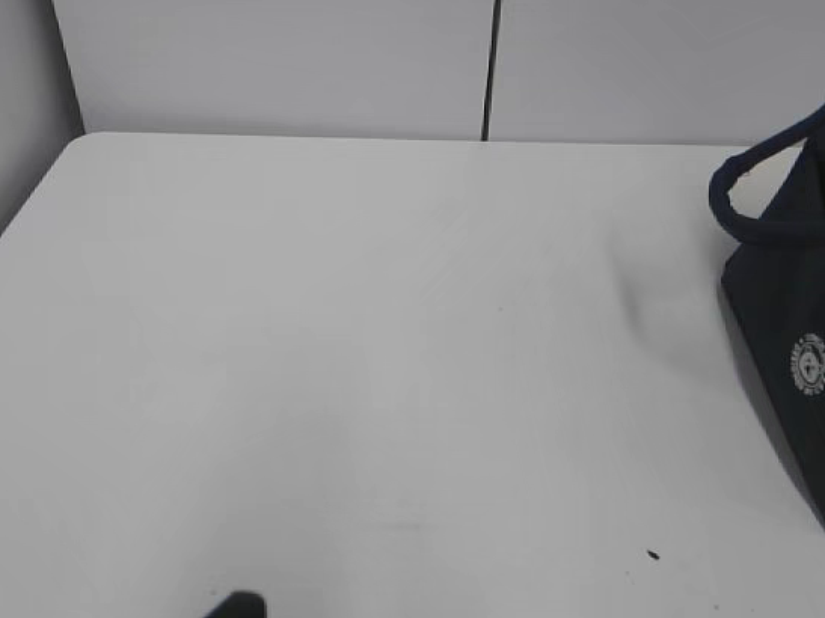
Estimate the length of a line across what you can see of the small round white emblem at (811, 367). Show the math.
Physical size ~ 3.3 cm
Endpoints: (811, 333), (811, 395)
Apparent size = 395 - 333 = 62 px
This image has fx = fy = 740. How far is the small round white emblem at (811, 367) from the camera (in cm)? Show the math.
Distance from the camera = focal length * physical size / apparent size = 740 * 3.3 / 62 = 39.4 cm
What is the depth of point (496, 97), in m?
0.69
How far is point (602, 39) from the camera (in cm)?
66.2
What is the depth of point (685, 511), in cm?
39.0
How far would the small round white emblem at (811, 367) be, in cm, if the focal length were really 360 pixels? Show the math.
Distance from the camera = focal length * physical size / apparent size = 360 * 3.3 / 62 = 19.2 cm
